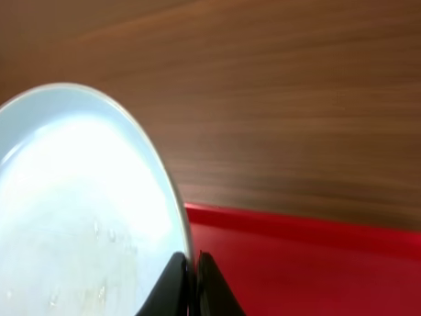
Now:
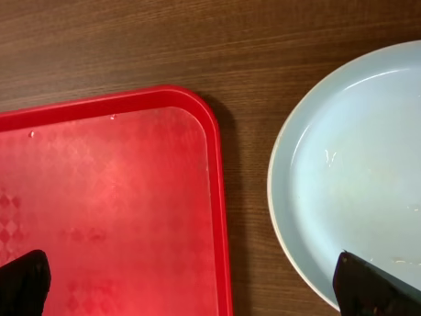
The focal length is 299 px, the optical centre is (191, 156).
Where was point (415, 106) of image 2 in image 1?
out of view
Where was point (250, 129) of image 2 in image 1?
out of view
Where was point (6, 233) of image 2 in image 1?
out of view
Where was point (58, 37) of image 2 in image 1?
[418, 128]
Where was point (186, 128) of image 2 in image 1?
out of view
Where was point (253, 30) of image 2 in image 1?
out of view
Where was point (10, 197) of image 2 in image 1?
out of view
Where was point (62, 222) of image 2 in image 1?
out of view
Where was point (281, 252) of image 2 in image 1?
out of view
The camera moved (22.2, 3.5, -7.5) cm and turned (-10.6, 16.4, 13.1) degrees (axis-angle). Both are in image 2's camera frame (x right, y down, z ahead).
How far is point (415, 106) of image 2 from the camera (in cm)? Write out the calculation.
Same point in image 1: out of view, so can't triangulate
Estimated depth ≈ 20.6 cm
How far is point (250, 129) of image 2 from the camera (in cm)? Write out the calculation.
Same point in image 1: out of view, so can't triangulate
Estimated depth ≈ 24.3 cm
